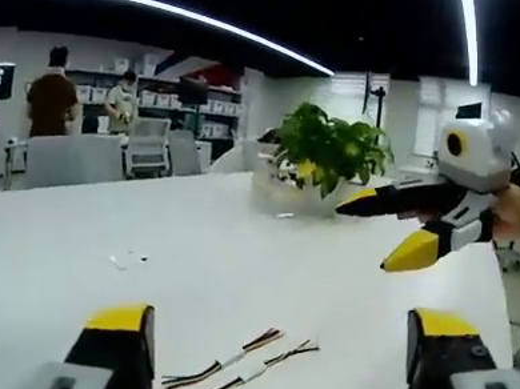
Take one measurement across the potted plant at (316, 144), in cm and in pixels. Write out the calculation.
Physical size ~ 27.6 cm
Opposite edges: (292, 112), (347, 183)
Apparent size = sqrt((347 - 292)**2 + (183 - 112)**2) = 90 px
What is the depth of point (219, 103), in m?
5.95
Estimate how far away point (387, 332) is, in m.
0.33
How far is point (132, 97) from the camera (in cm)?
378.1
